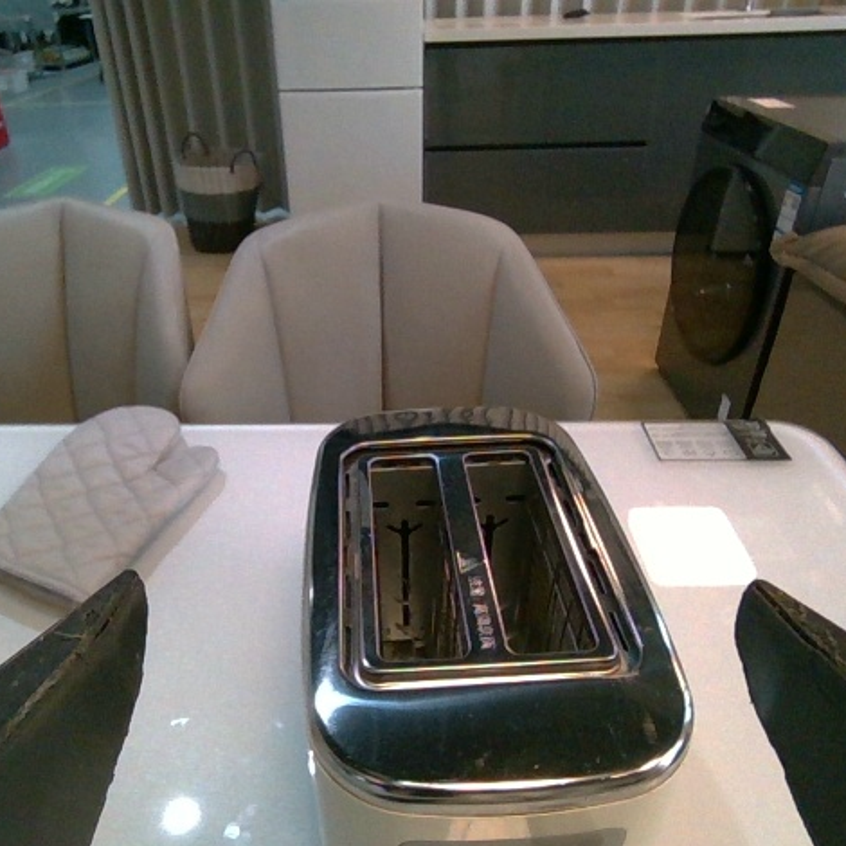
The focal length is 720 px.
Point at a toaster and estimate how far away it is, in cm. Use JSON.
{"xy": [499, 706], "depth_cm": 26.5}
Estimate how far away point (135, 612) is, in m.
0.095
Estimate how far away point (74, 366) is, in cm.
99.7
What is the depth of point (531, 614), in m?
0.427
